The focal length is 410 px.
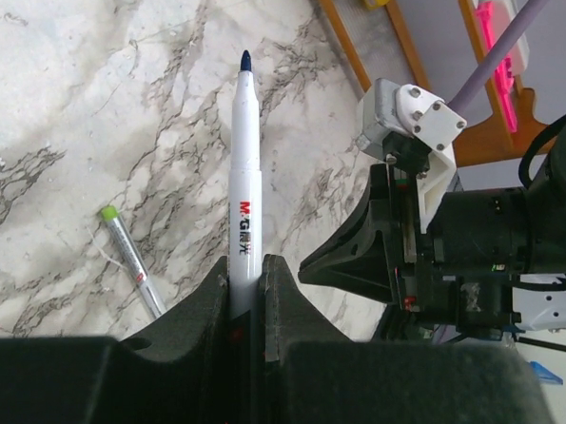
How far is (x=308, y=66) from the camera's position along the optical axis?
474 mm

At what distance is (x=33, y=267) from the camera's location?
0.237 meters

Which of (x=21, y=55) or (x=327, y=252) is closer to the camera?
(x=21, y=55)

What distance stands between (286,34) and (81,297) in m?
0.339

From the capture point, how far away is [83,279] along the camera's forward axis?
10.21 inches

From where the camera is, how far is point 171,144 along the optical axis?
1.050 feet

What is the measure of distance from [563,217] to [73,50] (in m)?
0.305

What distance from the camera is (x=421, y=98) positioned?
8.69 inches

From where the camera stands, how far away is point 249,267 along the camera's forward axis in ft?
0.373

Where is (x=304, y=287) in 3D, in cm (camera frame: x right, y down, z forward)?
(2.2, 7.9, 43.2)

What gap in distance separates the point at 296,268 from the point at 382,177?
18.5 cm

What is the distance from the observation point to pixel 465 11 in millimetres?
424

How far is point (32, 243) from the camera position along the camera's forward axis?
0.238 m

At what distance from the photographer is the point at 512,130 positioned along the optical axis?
51.9 cm

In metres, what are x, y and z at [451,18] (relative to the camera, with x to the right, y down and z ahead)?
(0.253, -0.292, 0.626)

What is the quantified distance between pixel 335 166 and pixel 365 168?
2.84 inches

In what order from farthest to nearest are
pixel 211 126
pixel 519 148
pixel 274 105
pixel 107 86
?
pixel 519 148 > pixel 274 105 > pixel 211 126 > pixel 107 86

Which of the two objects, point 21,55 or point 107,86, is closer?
point 21,55

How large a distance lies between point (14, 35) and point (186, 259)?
7.30 inches

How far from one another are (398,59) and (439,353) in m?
0.680

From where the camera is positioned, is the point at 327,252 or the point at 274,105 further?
the point at 274,105

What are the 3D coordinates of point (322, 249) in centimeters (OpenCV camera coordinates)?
(3.0, 3.0, 32.6)

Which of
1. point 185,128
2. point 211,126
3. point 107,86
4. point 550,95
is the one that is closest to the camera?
point 107,86
